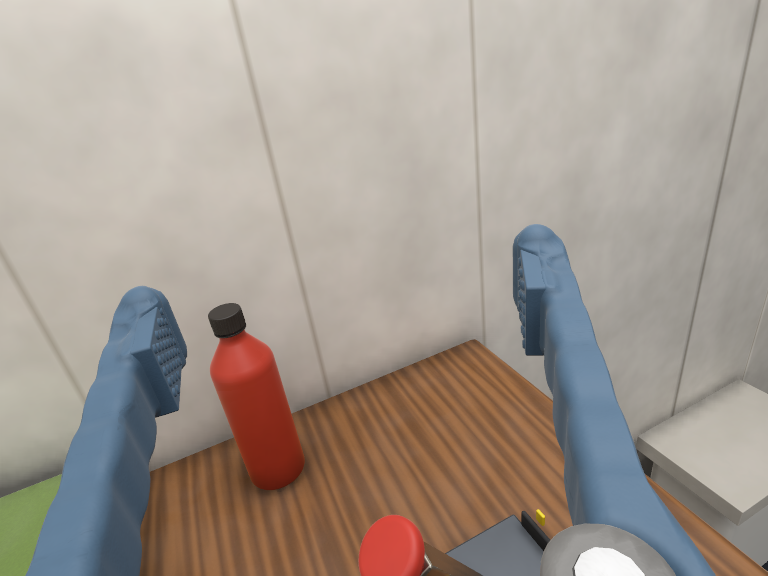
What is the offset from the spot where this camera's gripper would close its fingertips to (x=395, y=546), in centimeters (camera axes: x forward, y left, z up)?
(5.1, -2.0, -12.4)

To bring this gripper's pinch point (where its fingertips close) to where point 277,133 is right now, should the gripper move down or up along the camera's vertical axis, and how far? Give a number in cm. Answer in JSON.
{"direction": "up", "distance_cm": 15.6}

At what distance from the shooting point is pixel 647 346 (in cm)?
91.1

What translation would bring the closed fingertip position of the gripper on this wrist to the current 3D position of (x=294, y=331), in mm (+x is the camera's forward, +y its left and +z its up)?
(387, 93, -51)

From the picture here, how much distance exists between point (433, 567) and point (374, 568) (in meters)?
0.031

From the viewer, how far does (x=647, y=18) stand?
611mm

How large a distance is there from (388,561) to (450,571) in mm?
46

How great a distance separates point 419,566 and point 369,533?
0.032m

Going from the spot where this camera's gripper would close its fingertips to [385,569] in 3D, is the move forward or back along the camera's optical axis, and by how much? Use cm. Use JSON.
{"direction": "forward", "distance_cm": 4.6}

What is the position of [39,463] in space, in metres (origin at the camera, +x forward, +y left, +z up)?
(0.492, 0.362, -0.184)

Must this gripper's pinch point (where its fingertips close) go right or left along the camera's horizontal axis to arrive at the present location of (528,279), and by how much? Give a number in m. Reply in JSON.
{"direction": "right", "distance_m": 0.058}

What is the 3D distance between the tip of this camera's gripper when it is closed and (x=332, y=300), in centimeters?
39.6

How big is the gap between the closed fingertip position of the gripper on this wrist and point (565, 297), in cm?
7.9

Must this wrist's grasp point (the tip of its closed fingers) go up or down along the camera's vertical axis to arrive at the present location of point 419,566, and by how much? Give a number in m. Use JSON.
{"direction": "down", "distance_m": 0.129}

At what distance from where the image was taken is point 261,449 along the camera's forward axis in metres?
0.472

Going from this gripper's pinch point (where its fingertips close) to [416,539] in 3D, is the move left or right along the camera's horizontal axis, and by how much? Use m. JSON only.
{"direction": "right", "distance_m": 0.030}

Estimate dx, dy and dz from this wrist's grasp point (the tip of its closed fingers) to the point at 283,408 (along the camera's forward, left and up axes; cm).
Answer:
(30.0, 8.8, -12.1)

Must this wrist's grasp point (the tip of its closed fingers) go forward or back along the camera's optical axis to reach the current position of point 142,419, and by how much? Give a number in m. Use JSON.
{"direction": "back", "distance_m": 0.051}

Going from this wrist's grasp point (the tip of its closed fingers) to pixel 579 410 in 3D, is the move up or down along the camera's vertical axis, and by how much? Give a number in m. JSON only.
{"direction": "down", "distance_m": 0.023}

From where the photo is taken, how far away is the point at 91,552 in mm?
83
